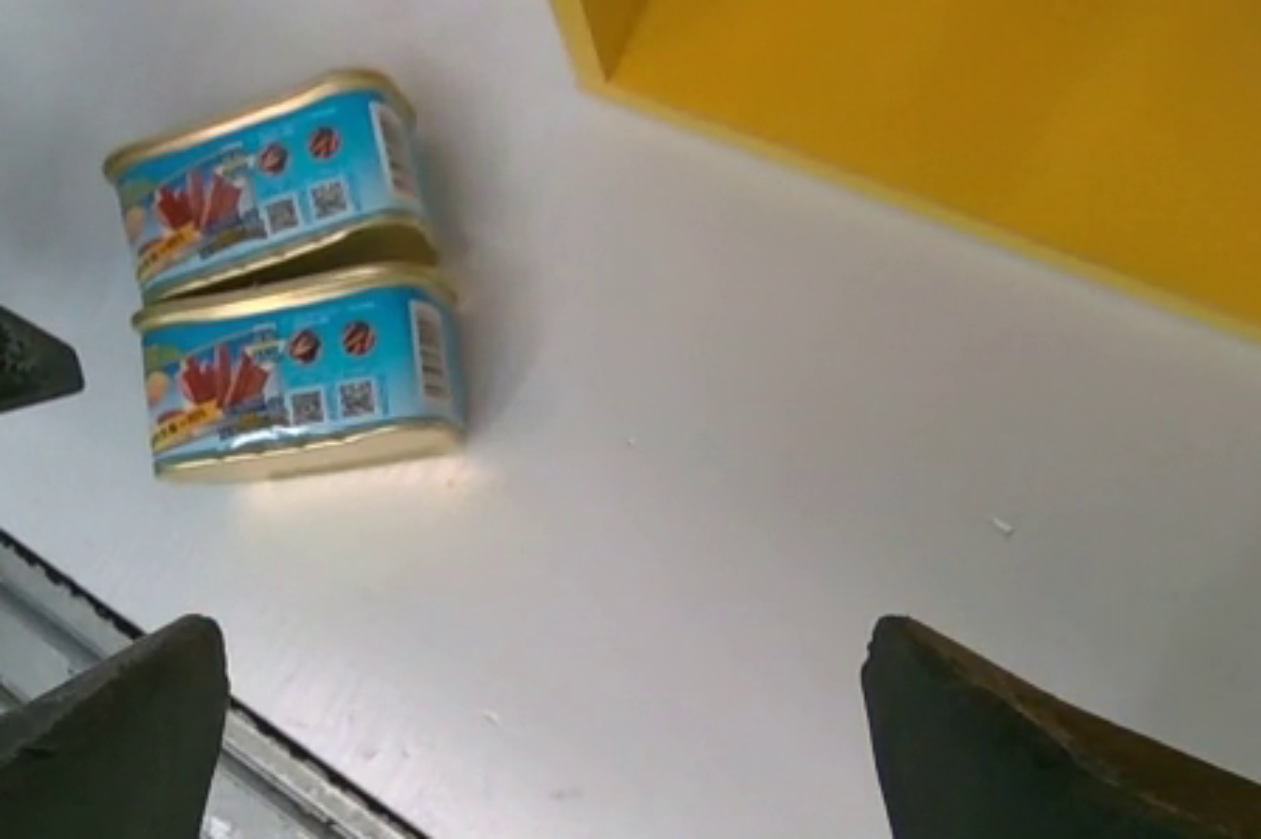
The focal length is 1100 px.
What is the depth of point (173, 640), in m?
0.130
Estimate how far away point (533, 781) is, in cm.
35.1
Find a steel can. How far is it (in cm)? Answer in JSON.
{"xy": [327, 370], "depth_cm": 32.4}
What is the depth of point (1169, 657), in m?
0.318
